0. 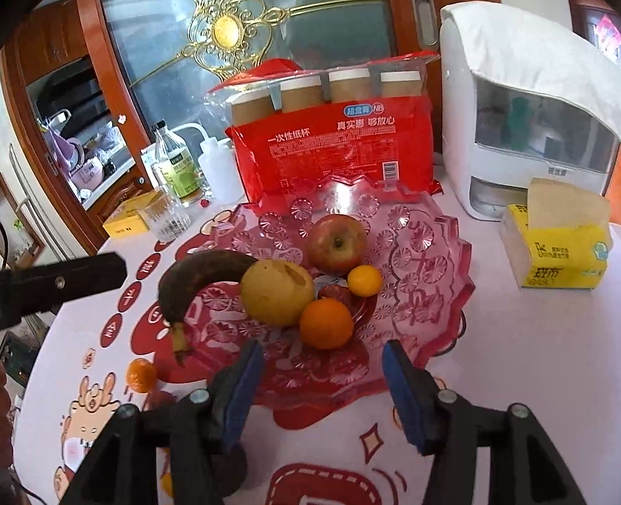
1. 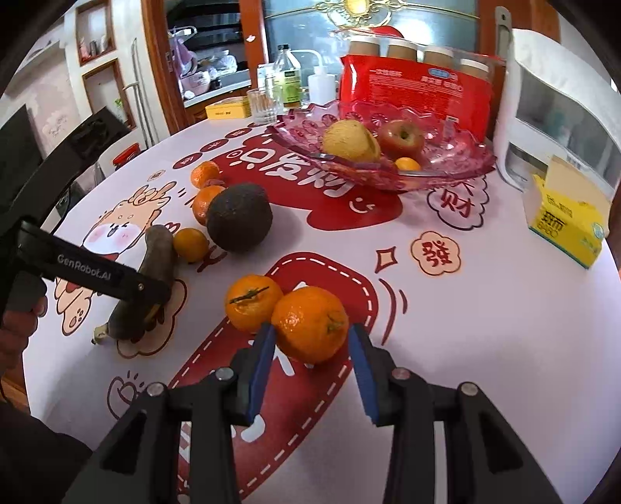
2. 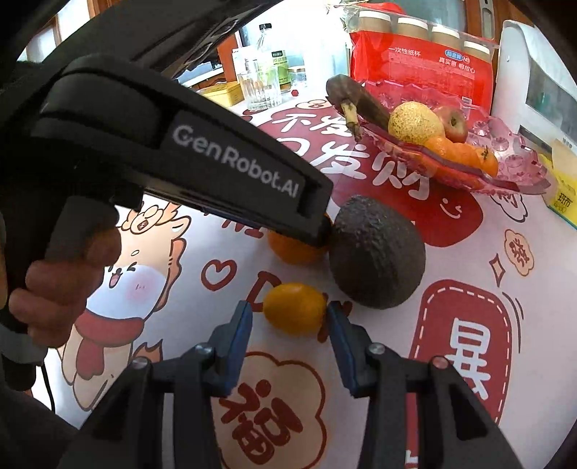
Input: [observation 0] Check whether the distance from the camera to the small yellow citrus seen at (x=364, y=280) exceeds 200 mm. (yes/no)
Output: yes
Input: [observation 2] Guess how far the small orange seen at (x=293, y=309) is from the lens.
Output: 113 mm
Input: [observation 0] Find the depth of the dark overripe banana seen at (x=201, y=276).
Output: 226 mm
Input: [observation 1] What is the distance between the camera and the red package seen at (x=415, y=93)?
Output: 292 mm
